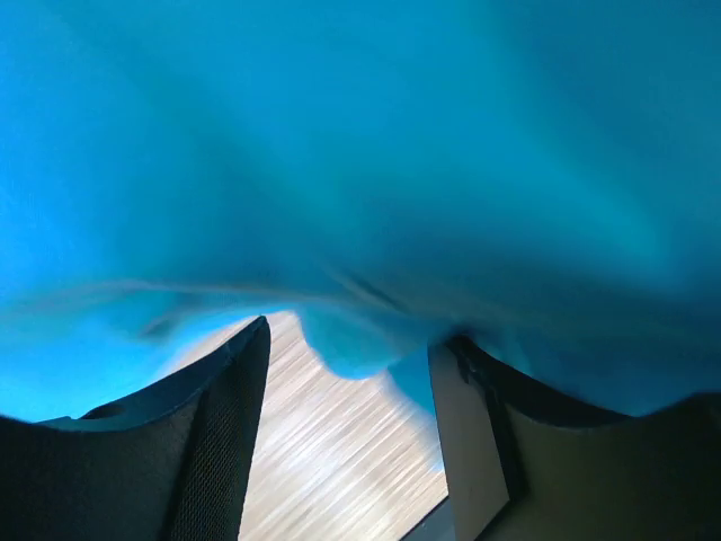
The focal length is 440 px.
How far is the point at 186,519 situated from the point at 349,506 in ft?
1.06

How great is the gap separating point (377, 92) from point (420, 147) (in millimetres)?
24

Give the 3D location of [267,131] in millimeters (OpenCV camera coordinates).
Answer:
(-34, -51, 159)

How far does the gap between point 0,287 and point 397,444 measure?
28.3cm

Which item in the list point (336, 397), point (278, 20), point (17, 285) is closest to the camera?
point (278, 20)

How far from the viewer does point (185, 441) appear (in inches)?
2.92

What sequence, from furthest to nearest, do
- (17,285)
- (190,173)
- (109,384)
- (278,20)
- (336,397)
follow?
1. (336,397)
2. (109,384)
3. (17,285)
4. (190,173)
5. (278,20)

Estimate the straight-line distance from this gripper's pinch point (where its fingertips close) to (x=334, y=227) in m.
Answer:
0.04

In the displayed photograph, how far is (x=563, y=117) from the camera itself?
0.15 meters

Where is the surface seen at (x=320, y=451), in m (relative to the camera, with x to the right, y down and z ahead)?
(-0.030, 0.132, 0.326)

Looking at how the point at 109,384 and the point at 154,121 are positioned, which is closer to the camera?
the point at 154,121

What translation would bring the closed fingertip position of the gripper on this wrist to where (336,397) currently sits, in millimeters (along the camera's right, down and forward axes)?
(-15, 70, 164)

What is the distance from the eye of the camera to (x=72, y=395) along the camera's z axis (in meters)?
0.22

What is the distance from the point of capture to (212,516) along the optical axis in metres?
0.09

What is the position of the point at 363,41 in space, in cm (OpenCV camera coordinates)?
(0.1, -7.8, 14.8)

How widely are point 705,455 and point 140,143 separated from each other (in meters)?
0.18

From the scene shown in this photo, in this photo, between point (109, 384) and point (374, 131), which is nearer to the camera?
point (374, 131)

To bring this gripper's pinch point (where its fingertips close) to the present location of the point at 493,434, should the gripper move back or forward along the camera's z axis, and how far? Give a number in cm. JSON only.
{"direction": "back", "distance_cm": 6.8}

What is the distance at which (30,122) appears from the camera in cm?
15.7

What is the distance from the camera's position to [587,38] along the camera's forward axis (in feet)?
0.47

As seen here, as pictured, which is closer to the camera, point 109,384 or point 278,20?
point 278,20

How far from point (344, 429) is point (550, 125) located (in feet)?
0.84

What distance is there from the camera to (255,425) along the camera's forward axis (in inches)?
5.04

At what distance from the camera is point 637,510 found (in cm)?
4.7

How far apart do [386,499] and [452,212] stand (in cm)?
31.1

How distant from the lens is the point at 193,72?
0.15m

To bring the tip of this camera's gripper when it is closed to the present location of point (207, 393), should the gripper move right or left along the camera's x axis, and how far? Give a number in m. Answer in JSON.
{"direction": "left", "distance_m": 0.027}
